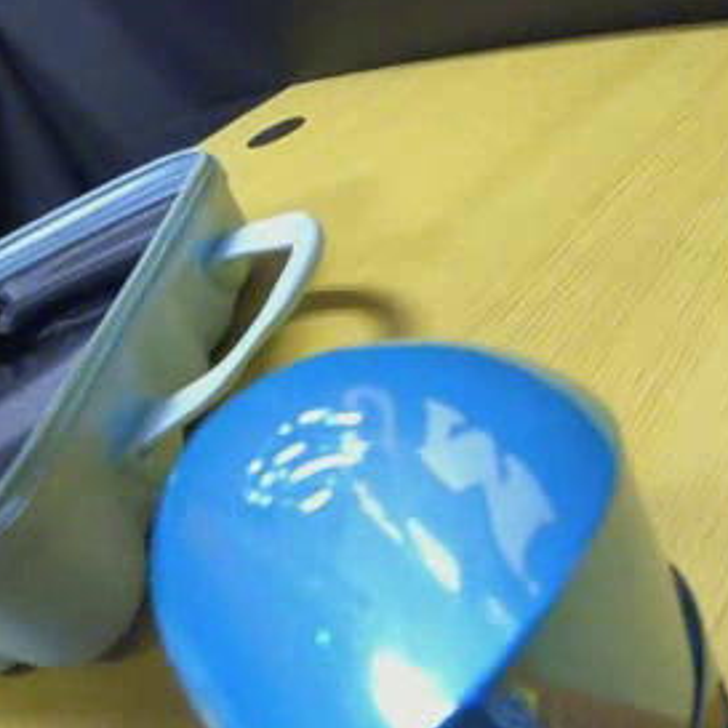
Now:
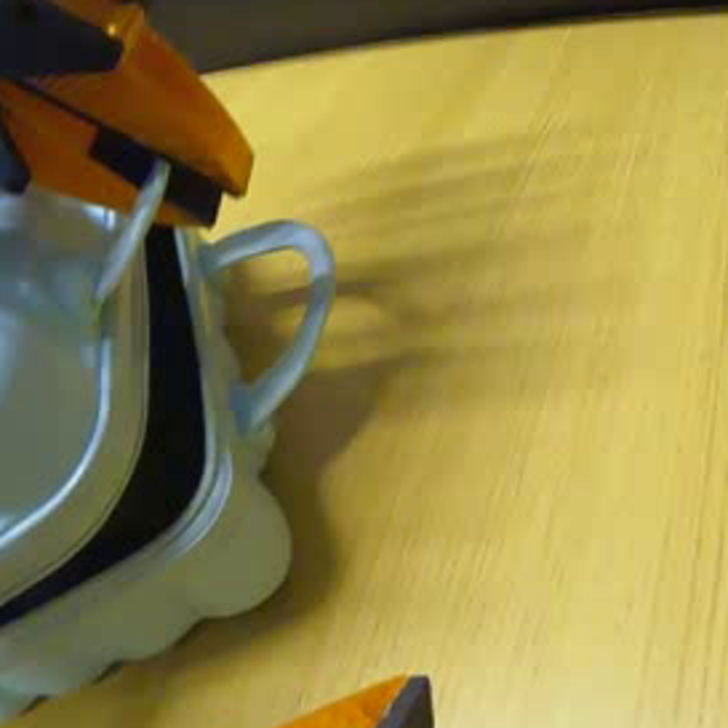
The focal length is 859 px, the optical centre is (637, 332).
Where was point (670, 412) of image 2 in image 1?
[676, 535]
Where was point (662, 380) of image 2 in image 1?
[685, 481]
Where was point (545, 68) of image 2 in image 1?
[703, 69]
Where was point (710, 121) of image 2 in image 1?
out of view
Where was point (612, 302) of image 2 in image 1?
[663, 355]
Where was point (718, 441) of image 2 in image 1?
out of view
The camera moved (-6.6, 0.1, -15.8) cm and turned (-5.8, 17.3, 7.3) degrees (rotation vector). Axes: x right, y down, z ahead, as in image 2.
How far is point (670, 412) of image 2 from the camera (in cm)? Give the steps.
Same point in image 1: (676, 535)
Lens distortion: too large to triangulate
Estimated depth ≈ 38.3 cm
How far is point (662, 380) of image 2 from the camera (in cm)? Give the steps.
Same point in image 1: (685, 481)
Lens distortion: too large to triangulate
Estimated depth ≈ 39.8 cm
